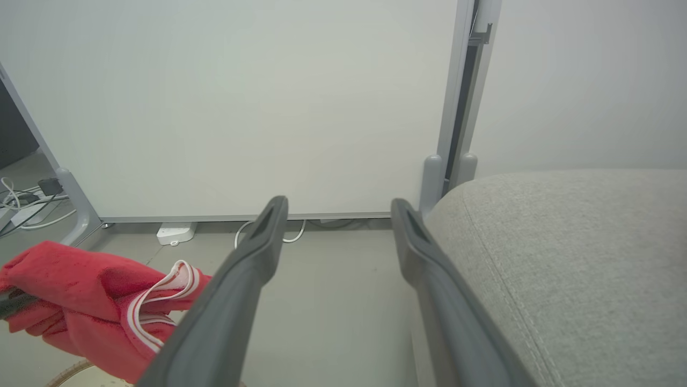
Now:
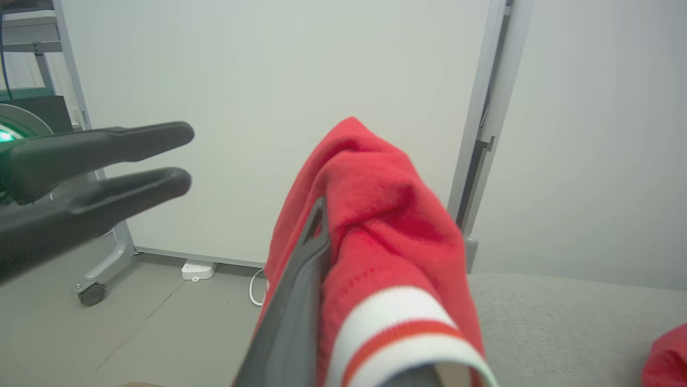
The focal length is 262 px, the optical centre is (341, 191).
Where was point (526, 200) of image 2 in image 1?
[530, 101]
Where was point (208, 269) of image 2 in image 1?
[186, 230]
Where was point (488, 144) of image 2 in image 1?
[485, 35]
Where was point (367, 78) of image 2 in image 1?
out of view
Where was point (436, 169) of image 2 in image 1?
[426, 74]
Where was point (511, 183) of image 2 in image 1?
[512, 82]
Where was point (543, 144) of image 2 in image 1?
[548, 28]
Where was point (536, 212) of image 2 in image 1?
[540, 114]
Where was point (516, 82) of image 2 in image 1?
out of view
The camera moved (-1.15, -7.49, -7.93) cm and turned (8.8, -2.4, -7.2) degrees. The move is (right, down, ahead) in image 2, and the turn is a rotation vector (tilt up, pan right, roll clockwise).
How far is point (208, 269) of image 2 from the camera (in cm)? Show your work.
In image 1: (186, 230)
Lens distortion: small
Without the rotation = (186, 230) rotated by (-8.8, 2.4, 7.2) degrees = (190, 251)
Parallax in x = 190 - 208 = -18 px
Pixels from centre = 190 - 341 = -151 px
Depth = (focal length · move right - pixels from centre · move ahead) / parallax = (262 · (-1.15) - (-151) · (-7.93)) / (-18) = (-301.3 - 1197.43) / (-18) = -1498.73 / (-18) = 83.3 cm
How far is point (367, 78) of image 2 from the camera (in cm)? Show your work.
In image 1: out of view, so can't triangulate
Depth ≈ 55.9 cm
